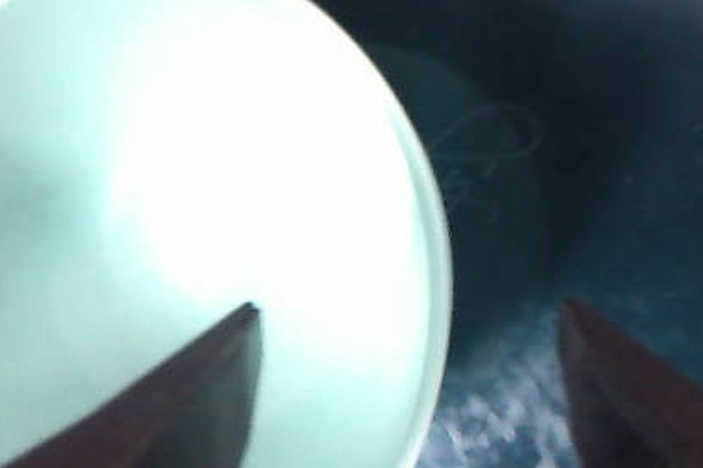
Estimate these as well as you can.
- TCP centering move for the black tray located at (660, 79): right 53 millimetres, up 27 millimetres
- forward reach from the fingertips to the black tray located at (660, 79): 50 millimetres
